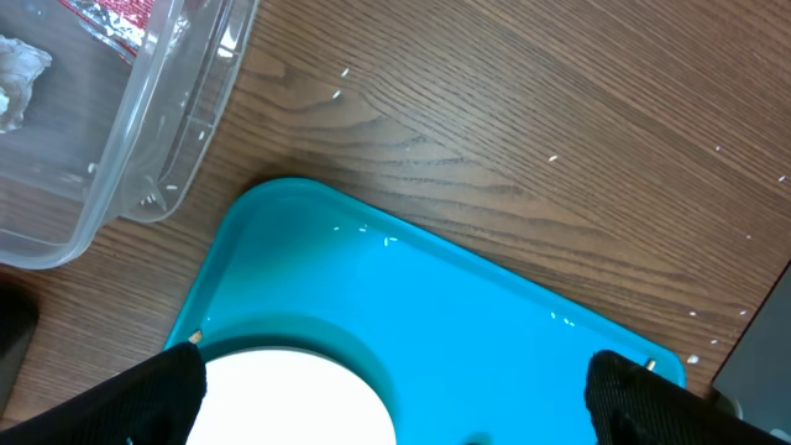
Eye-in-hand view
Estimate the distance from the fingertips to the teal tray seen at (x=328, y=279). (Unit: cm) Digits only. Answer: 19.8
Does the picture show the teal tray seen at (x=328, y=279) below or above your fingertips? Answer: above
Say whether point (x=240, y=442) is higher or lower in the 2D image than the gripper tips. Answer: lower
